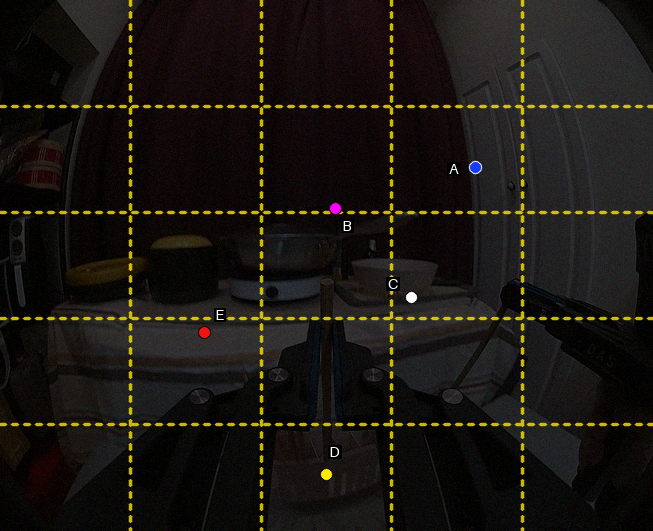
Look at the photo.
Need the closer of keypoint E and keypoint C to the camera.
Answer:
Keypoint E is nearer.
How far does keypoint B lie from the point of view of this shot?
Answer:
The depth is 97.8 cm.
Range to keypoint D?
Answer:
25.6 cm.
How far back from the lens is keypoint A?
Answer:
It's roughly 99.6 cm from the lens.
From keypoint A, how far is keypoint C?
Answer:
~84.1 cm
